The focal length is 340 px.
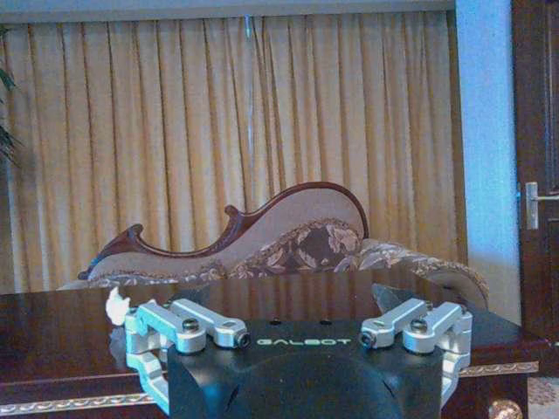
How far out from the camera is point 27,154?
242.1cm

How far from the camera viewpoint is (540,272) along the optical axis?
67.64 inches

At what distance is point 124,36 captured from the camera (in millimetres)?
2440

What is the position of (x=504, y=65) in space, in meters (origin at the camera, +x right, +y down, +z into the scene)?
(1.200, -0.768, 1.781)

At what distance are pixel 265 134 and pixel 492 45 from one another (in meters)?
1.47

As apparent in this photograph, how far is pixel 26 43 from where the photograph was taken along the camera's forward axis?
2.39 m

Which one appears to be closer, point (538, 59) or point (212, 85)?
point (538, 59)

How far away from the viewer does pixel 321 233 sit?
1.76 m

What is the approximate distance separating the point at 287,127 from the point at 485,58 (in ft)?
4.24

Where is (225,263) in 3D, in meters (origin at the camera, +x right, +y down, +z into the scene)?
(-0.287, 0.294, 1.944)

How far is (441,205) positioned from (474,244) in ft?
1.77

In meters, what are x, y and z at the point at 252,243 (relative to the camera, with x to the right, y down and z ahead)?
(-0.135, 0.182, 1.974)

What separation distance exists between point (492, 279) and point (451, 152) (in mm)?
1074

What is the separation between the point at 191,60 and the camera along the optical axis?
8.106 ft

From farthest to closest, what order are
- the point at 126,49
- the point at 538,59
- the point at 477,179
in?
1. the point at 126,49
2. the point at 477,179
3. the point at 538,59

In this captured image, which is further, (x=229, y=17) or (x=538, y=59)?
(x=229, y=17)

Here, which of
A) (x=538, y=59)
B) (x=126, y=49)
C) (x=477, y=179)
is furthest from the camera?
(x=126, y=49)

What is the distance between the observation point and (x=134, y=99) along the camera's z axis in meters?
2.46

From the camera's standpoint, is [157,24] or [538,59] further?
[157,24]

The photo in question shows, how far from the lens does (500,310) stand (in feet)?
6.35

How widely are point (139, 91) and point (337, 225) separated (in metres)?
1.75

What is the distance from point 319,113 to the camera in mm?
2571

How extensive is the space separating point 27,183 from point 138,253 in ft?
3.90
